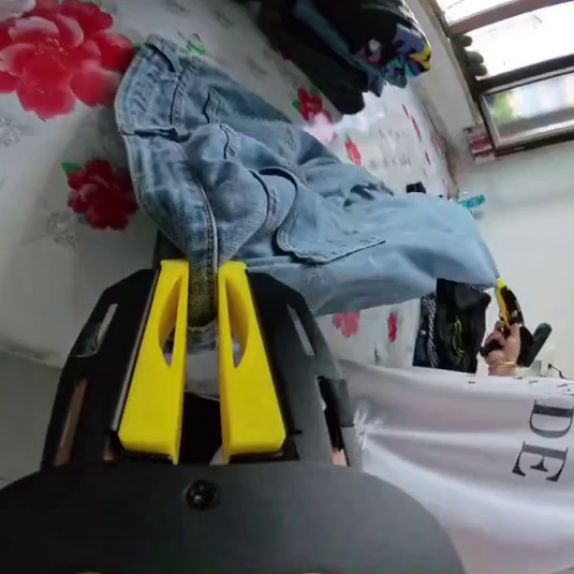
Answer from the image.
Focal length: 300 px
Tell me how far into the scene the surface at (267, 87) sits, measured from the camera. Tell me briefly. Somewhere near 529 millimeters.
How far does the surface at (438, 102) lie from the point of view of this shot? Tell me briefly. Maybe 2109 millimeters.
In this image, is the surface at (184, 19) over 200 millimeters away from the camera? Yes.
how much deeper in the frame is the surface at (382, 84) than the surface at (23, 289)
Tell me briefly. That's about 496 millimeters.
